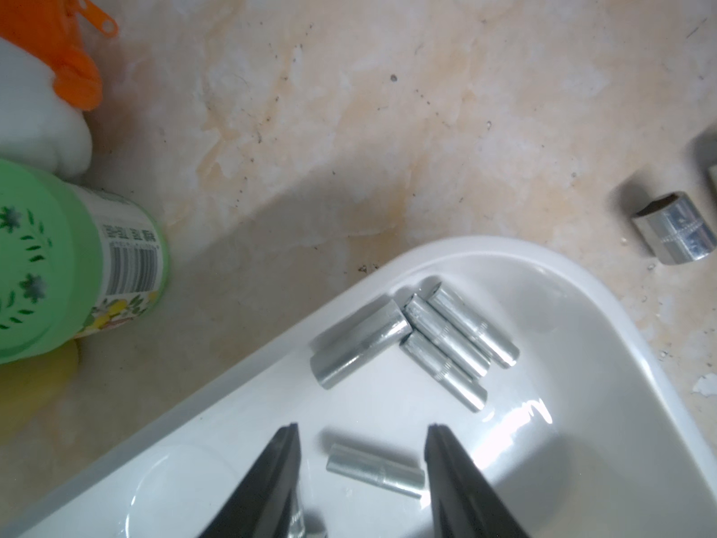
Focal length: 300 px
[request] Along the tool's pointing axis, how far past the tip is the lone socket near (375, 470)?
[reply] roughly 1.1 in
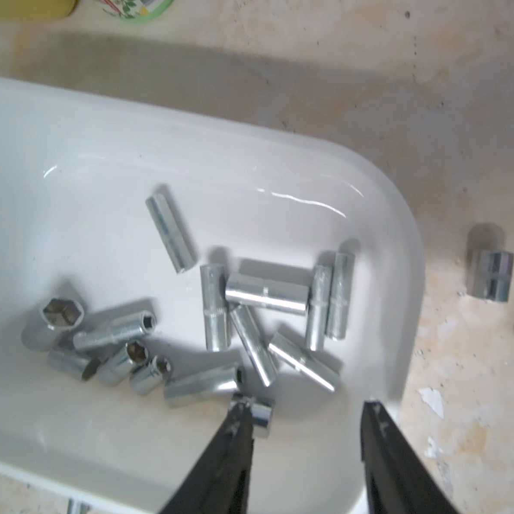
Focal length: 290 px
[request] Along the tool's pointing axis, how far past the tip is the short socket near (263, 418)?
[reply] roughly 2.1 in
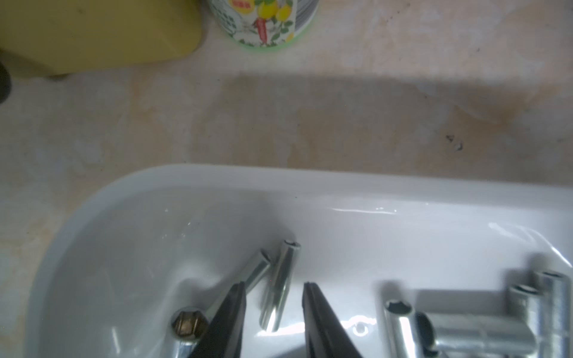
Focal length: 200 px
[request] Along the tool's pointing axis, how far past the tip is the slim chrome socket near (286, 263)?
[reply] roughly 0.7 in
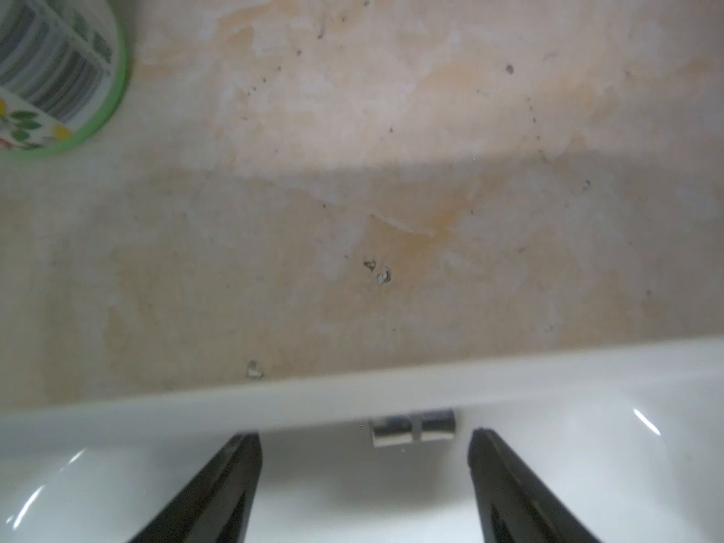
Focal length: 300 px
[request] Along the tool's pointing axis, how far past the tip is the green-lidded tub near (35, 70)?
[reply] roughly 1.2 in
